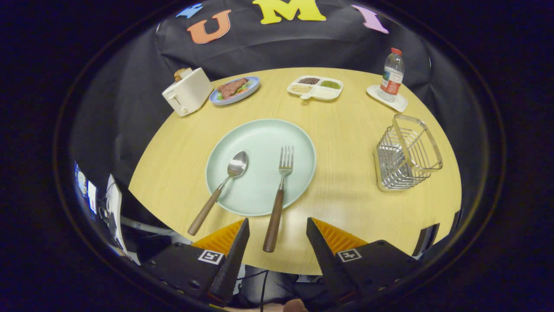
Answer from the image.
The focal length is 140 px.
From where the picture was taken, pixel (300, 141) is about 255 millimetres away.
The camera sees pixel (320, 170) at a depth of 235 millimetres.
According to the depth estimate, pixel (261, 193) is 222 millimetres from the camera.
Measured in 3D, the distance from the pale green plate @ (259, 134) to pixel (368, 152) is 231 millimetres.
